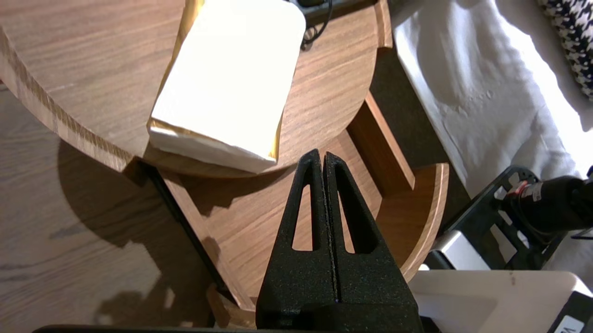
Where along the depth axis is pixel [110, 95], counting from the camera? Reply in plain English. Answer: About 10.0 inches from the camera.
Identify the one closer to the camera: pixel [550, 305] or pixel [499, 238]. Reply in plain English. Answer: Pixel [550, 305], by the look of it.
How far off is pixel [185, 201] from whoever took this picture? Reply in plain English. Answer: Pixel [185, 201] sits about 10.7 inches away.
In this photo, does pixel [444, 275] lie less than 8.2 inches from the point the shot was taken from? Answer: No
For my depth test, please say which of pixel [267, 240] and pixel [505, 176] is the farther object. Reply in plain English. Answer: Pixel [505, 176], it's more distant.
